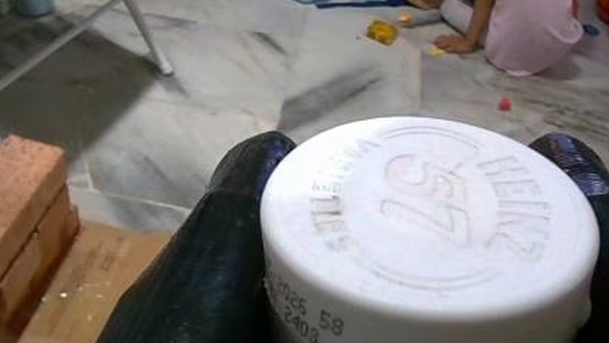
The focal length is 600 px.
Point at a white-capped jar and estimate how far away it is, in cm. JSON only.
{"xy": [428, 255], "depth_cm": 5.9}
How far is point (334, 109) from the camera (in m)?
1.296
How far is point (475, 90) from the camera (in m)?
1.458
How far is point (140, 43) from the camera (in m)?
1.308
